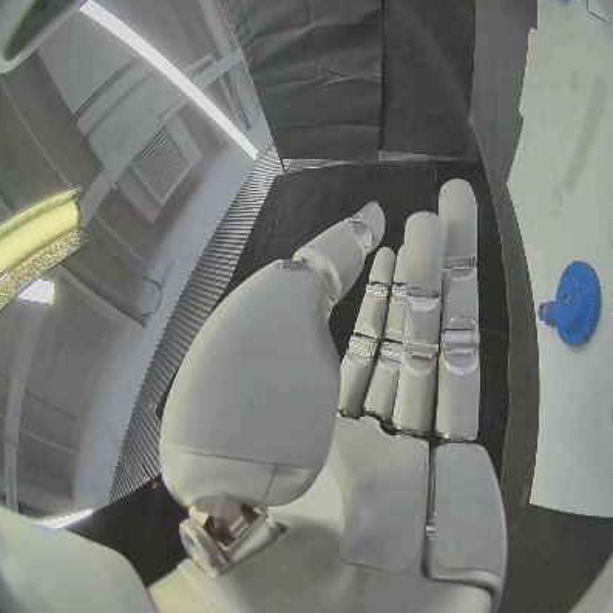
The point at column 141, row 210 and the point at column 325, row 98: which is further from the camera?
the point at column 141, row 210
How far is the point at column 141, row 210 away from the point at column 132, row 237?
7.6 inches
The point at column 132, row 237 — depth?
53.3 inches
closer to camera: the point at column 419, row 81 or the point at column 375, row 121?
the point at column 419, row 81
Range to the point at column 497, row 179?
10.8 inches
